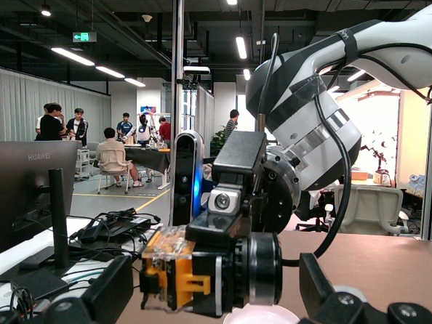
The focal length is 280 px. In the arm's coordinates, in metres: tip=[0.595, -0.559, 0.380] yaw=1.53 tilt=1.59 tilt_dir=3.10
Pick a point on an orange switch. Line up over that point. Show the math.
Orange switch: pixel (177, 269)
Spot straight below the gripper: (217, 273)
Error right in the picture: about -0.024 m
Error up in the picture: about 0.001 m
Picture right, in the arm's axes = (cos(yaw), sin(yaw)) = (cos(1.53), sin(1.53)) = (0.041, 0.999)
Picture up, in the arm's axes = (-sin(yaw), cos(yaw)) = (-0.999, 0.041)
Move = error right * picture right + error up * picture up = -0.024 * (0.041, 0.999) + 0.001 * (-0.999, 0.041) = (-0.002, -0.024) m
New position = tip + move = (0.595, -0.559) + (-0.002, -0.024) = (0.593, -0.583) m
Distance to move = sqrt((-0.002)^2 + (-0.024)^2) = 0.024 m
Lined up already (within 0.02 m)? 0.024 >= 0.02, so no
